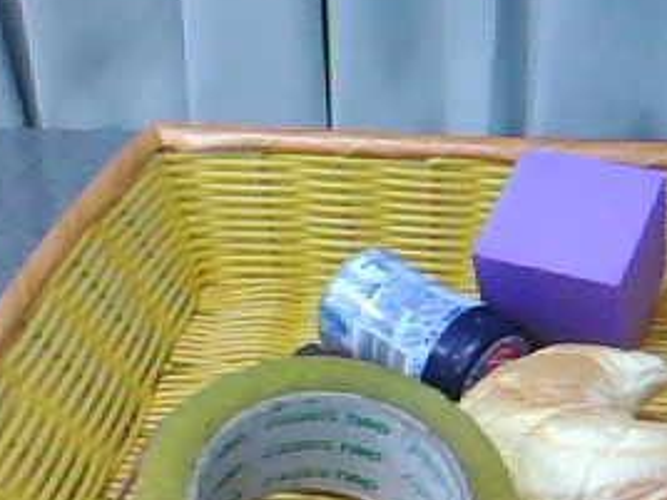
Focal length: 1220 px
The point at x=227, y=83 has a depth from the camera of 764 mm.
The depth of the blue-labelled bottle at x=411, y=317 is 472 mm.
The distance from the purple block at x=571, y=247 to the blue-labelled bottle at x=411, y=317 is 67 mm.
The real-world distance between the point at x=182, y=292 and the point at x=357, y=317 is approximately 104 mm.
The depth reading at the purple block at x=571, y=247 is 472 mm.
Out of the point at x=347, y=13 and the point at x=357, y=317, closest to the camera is the point at x=357, y=317.
